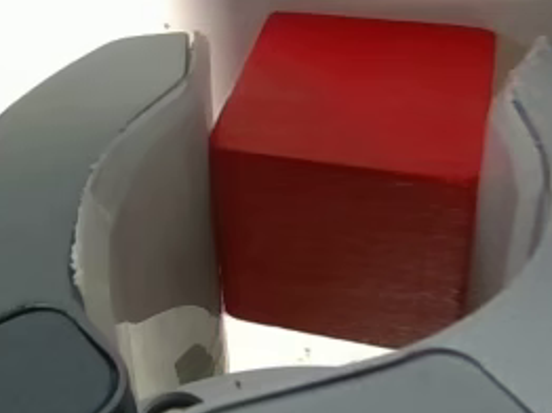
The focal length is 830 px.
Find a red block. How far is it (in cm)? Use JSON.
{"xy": [352, 119], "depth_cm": 11.9}
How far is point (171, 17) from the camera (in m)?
0.161
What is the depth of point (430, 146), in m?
0.112
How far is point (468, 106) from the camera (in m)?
0.120
